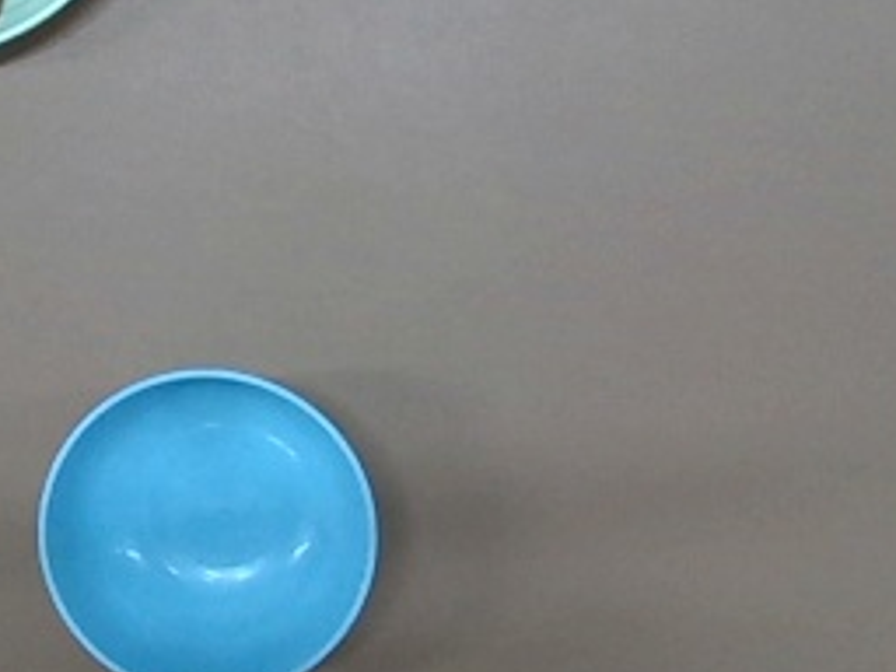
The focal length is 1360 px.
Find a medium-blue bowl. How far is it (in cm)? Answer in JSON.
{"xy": [211, 533], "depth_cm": 57.9}
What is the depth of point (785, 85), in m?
0.571
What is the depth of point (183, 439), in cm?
57.0
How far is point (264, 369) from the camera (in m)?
0.586
